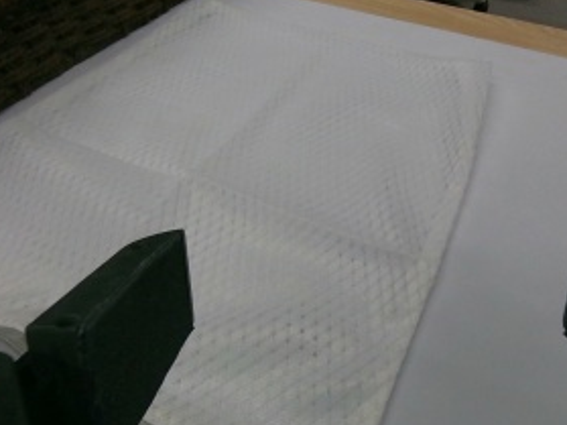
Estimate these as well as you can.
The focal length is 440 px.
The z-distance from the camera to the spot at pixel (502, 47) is 347 millimeters.
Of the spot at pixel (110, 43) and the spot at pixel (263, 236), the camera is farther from the spot at pixel (110, 43).
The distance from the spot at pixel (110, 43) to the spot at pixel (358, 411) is 340 millimeters.
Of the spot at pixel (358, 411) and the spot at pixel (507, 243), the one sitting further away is the spot at pixel (507, 243).
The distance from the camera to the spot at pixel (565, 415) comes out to 158 millimeters.
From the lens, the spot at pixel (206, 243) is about 230 millimeters away.
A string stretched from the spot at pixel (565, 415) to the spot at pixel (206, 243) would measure 177 millimeters.
